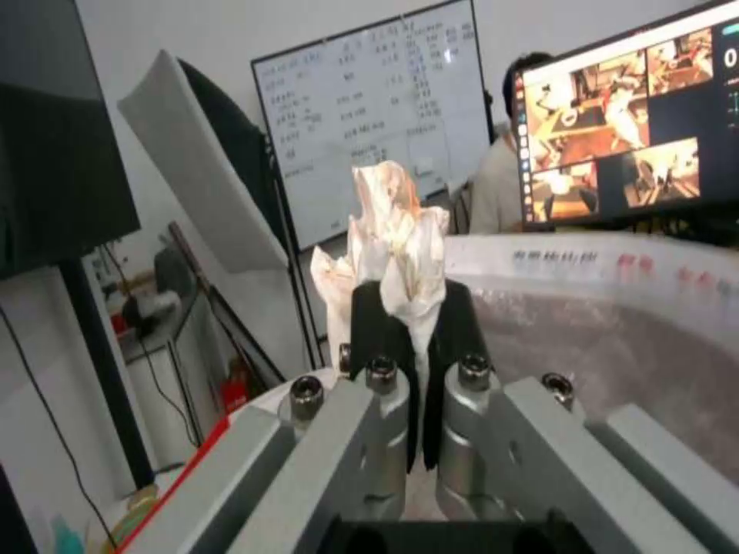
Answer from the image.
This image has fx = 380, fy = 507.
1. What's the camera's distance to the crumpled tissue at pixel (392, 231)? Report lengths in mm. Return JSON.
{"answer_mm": 127}
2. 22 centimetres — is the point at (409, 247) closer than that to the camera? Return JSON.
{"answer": true}
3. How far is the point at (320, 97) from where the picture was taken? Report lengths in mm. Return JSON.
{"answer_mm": 2483}
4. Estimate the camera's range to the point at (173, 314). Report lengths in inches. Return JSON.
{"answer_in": 76.8}
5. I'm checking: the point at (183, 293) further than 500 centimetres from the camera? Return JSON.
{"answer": false}
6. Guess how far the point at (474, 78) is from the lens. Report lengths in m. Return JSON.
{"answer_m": 2.826}
